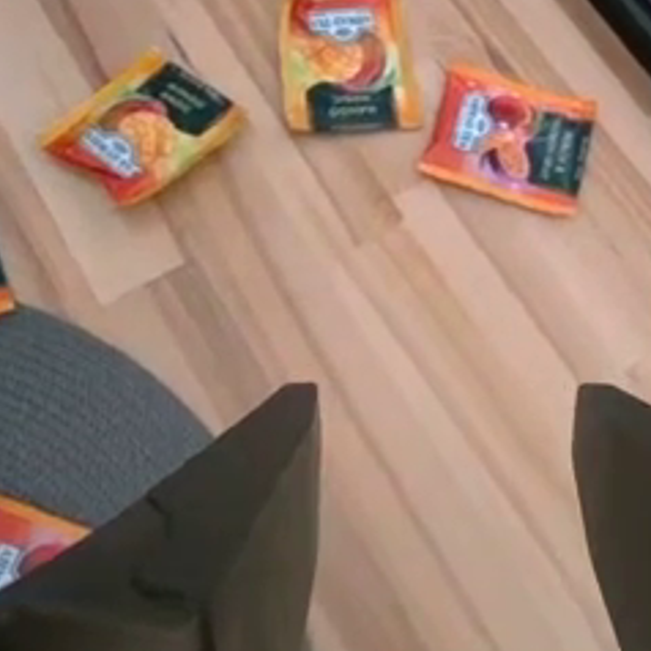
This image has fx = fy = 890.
Would moving the orange-red square sachet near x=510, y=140 left or right bring it to the horizontal centre of the image?

left

Is the orange-red square sachet too wide for a 3 centimeters grip?

yes

